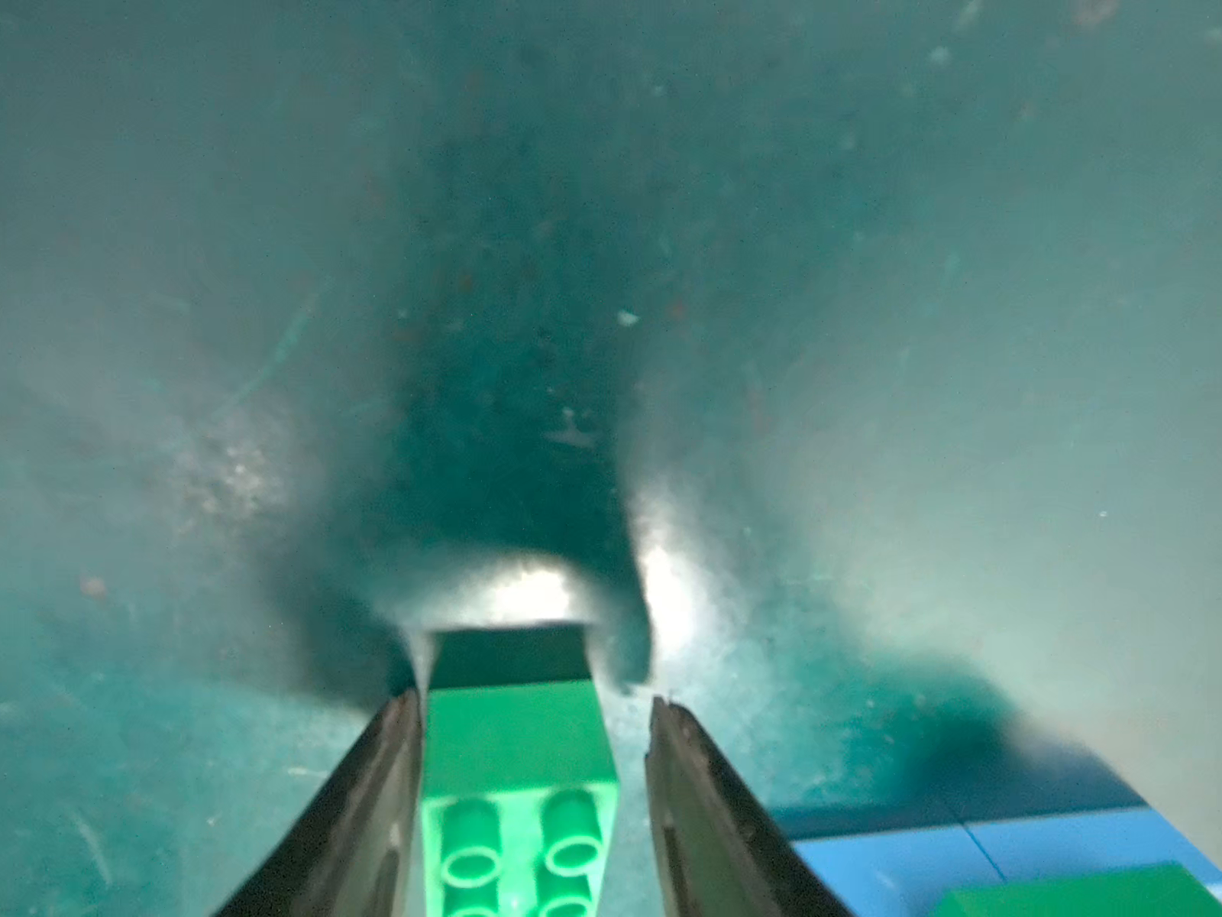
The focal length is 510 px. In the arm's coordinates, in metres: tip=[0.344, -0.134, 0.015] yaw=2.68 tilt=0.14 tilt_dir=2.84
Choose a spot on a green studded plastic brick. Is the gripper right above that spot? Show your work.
Green studded plastic brick: pixel (516, 813)
Spot straight below the gripper: (539, 737)
Gap right in the picture ~ -0.006 m
Gap up in the picture ~ 0.006 m (measured parallel to the ground, though from here the point appears below the landing spot)
Picture right, in the arm's axes = (cos(yaw), sin(yaw)) = (cos(2.68), sin(2.68)) = (-0.895, 0.445)
Picture up, in the arm's axes = (-sin(yaw), cos(yaw)) = (-0.445, -0.895)
Move = gap right * picture right + gap up * picture up = -0.006 * (-0.895, 0.445) + 0.006 * (-0.445, -0.895) = (0.003, -0.008) m
Goal = tip + move = (0.344, -0.134) + (0.003, -0.008) = (0.347, -0.142) m
Distance to move = sqrt(0.003**2 + (-0.008)**2) = 0.009 m
Lined up (within 0.02 m)? 0.009 < 0.02, so yes
